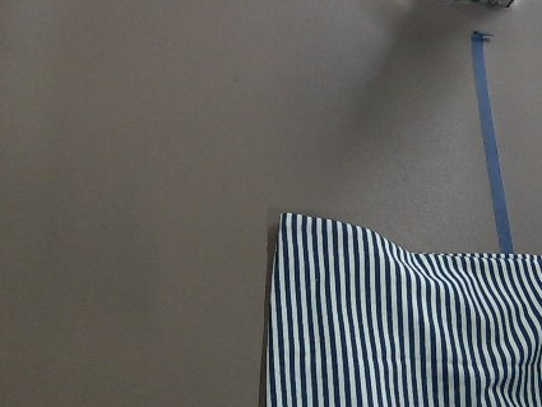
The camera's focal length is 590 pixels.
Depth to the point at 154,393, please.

Approximately 12.8 in

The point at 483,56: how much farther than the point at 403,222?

Approximately 2.6 in

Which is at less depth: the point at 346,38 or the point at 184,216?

The point at 184,216

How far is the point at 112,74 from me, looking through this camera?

Approximately 15.8 in

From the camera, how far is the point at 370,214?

Approximately 15.4 in

